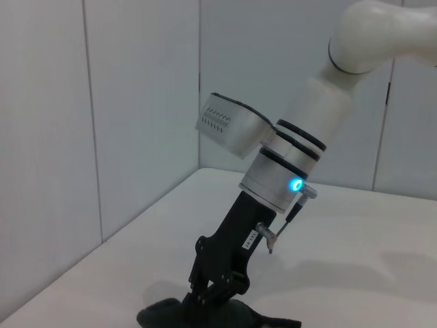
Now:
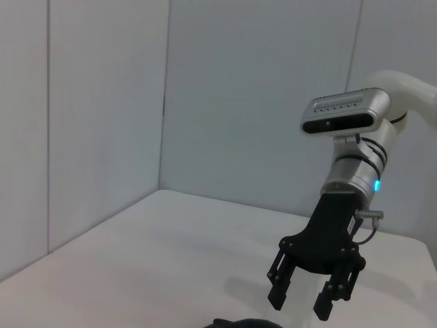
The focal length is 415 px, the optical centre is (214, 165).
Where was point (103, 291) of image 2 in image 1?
[161, 279]
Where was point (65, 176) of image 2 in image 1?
[112, 166]
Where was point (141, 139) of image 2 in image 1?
[179, 119]
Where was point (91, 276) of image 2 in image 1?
[147, 264]
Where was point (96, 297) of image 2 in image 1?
[155, 286]
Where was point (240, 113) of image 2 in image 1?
[278, 85]
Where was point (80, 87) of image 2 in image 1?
[119, 75]
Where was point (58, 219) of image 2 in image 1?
[108, 208]
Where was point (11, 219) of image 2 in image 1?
[66, 213]
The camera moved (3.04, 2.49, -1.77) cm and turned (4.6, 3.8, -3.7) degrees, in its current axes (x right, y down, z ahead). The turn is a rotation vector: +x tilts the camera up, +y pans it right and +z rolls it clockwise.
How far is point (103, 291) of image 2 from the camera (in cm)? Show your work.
Match in image 1: (161, 279)
Lens distortion: small
Without the rotation = (161, 279) rotated by (-4.6, -3.8, 3.7) degrees = (122, 313)
Disparity in y = 313 - 291 = 22 px
Pixels from centre = 313 - 165 = 148 px
Depth = (focal length * move down - pixels from centre * move ahead) / disparity = (415 * 2.49 - 148 * (-1.77)) / 22 = (1033.35 - (-261.96)) / 22 = 1295.31 / 22 = 58.9 cm
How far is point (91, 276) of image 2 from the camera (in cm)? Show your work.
Match in image 1: (147, 264)
Lens distortion: small
Without the rotation = (147, 264) rotated by (-4.6, -3.8, 3.7) degrees = (109, 296)
Disparity in y = 296 - 276 = 20 px
Pixels from centre = 296 - 165 = 131 px
Depth = (focal length * move down - pixels from centre * move ahead) / disparity = (415 * 2.49 - 131 * (-1.77)) / 20 = (1033.35 - (-231.87)) / 20 = 1265.22 / 20 = 63.3 cm
